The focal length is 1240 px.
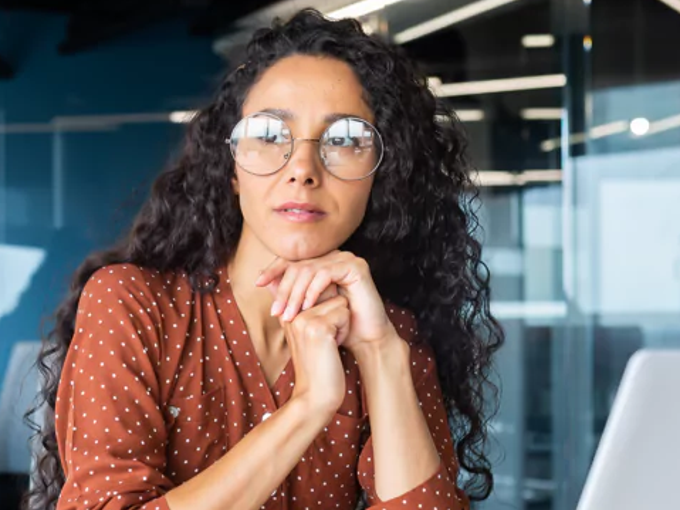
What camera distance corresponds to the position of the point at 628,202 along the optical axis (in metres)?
3.64

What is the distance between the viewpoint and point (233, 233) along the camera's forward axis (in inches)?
70.3

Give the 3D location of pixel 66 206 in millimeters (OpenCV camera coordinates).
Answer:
(-823, -146, 3674)

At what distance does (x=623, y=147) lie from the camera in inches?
144

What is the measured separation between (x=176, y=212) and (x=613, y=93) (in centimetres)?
218

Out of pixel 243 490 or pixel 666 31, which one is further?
pixel 666 31

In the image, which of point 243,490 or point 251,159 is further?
point 251,159

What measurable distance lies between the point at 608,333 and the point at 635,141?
556 millimetres

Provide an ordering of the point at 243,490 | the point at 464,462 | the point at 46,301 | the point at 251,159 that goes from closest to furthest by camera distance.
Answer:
the point at 243,490 → the point at 251,159 → the point at 464,462 → the point at 46,301

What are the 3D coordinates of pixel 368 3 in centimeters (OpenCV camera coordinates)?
(8, -75, 372)

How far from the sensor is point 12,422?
11.8 ft

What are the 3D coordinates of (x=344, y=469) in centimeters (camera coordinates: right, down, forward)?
(1, 28, 163)

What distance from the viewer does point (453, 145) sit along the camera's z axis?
1.98m

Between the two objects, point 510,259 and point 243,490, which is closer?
point 243,490

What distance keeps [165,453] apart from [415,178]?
1.92 ft

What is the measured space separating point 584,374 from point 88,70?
1.72 meters

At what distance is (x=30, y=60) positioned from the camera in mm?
3653

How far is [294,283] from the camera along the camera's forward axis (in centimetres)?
144

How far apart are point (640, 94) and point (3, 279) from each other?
1943mm

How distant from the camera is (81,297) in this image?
157cm

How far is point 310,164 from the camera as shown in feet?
5.17

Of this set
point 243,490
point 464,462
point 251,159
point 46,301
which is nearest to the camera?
point 243,490

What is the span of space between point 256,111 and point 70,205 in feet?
7.09
